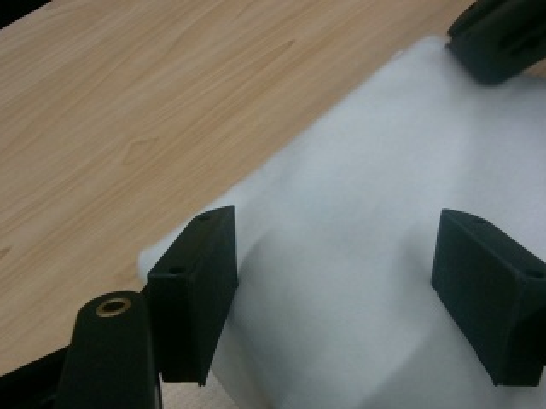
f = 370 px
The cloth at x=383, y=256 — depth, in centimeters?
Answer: 10.1 centimeters.
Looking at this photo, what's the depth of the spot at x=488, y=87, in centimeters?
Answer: 14.2 centimeters.
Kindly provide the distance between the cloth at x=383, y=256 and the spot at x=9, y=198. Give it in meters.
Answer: 0.191 meters.
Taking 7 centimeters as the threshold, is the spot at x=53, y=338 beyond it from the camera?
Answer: Yes.
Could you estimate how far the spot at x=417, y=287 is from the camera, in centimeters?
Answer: 9.3 centimeters.
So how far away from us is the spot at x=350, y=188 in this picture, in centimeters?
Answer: 12.3 centimeters.
